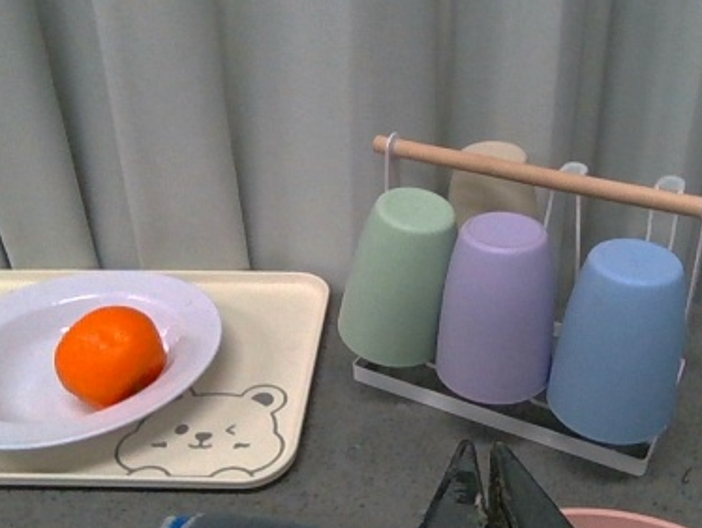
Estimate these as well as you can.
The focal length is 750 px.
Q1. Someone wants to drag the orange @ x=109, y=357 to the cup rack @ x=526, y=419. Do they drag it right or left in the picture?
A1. Right.

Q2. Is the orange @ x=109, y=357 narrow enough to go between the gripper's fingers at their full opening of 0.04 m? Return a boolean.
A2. False

